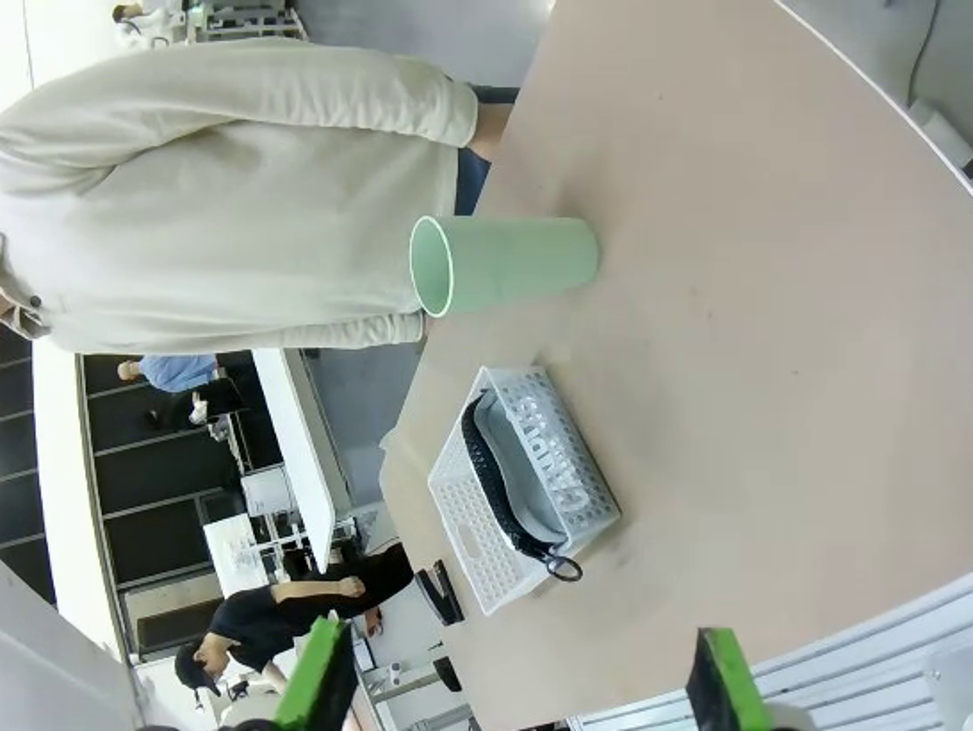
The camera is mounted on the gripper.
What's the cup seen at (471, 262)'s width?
66 mm

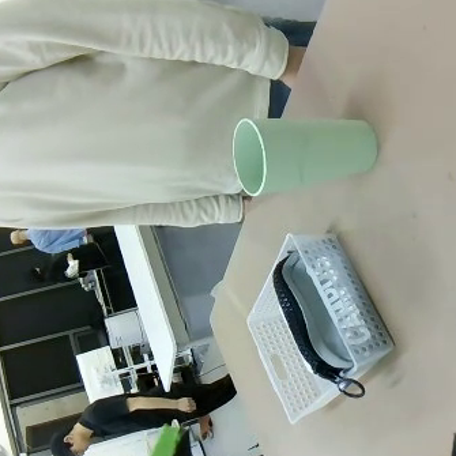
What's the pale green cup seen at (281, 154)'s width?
69 mm

